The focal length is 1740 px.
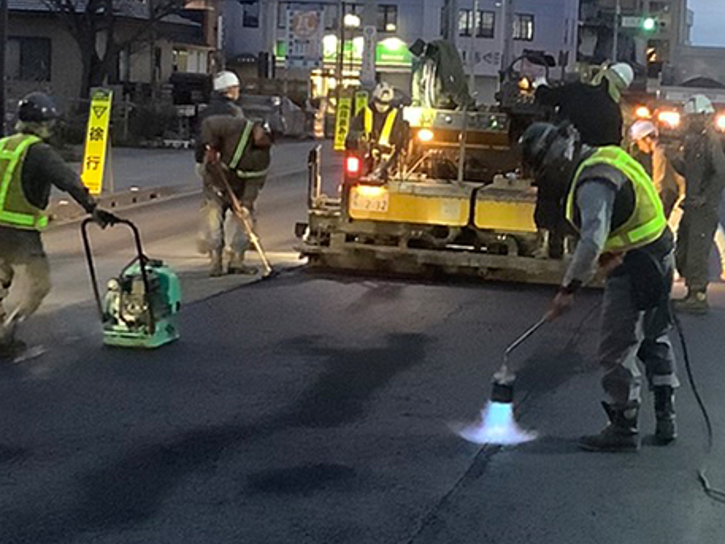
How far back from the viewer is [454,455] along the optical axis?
9.02m

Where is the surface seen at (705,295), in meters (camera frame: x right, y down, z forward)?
(3.04, 0.21, 15.35)

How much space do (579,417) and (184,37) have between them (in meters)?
56.1

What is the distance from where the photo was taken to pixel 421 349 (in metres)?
12.6

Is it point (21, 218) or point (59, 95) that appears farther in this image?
point (59, 95)

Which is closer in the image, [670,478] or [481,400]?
[670,478]

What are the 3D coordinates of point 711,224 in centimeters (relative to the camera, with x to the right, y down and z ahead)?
(301, -42, 1496)

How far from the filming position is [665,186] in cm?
1532

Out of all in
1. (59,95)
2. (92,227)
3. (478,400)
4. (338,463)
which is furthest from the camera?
(59,95)

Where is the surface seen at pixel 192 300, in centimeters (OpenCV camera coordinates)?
(-144, 25, 1493)

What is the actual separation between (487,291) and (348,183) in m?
1.78

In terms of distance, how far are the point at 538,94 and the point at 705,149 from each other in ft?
10.2

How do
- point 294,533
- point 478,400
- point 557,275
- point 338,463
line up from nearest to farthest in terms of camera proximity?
point 294,533
point 338,463
point 478,400
point 557,275

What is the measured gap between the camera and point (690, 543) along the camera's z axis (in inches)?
294

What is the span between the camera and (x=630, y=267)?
913cm

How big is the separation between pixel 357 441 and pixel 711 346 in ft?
16.2

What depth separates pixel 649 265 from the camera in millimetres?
9104

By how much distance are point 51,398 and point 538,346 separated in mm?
4098

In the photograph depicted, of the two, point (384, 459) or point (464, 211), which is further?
point (464, 211)

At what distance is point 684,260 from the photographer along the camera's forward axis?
15.1 meters

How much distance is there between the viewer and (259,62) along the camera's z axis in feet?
230

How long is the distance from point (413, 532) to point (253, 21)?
7300 cm

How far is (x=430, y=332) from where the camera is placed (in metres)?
13.5
